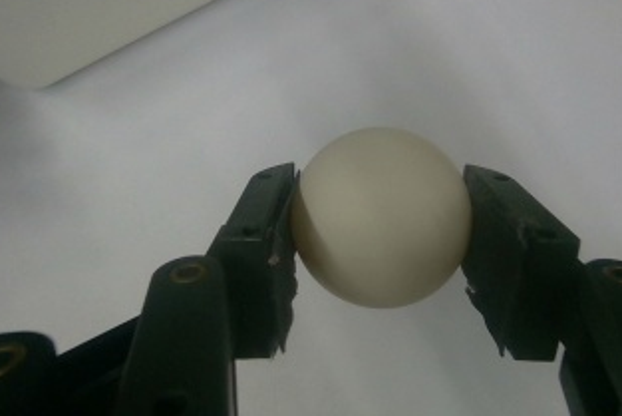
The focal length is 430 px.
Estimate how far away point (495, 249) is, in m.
0.083
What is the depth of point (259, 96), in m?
0.257
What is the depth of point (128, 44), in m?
0.258
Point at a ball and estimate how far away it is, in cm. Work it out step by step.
Location: (380, 202)
Edges: (380, 128), (380, 307)
Size in the image = 307 - 128 = 179 px
Real size ≈ 4.0 cm
Distance = focal length × real size / size in the image = 430 × 4.0 / 179 = 9.6 cm
